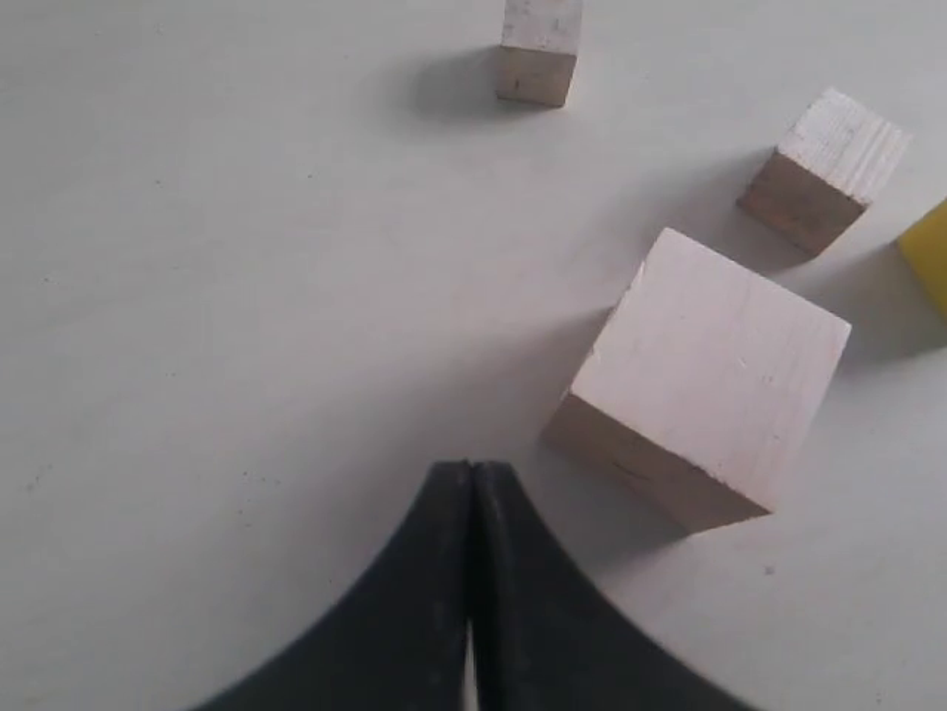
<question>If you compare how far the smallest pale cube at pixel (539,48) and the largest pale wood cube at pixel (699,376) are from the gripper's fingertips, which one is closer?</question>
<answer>largest pale wood cube</answer>
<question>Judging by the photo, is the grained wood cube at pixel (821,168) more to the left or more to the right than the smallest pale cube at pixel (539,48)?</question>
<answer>right</answer>
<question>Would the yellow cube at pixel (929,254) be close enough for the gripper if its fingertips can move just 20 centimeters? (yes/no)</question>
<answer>no</answer>
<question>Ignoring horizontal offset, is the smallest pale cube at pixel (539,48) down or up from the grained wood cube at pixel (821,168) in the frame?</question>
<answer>up</answer>
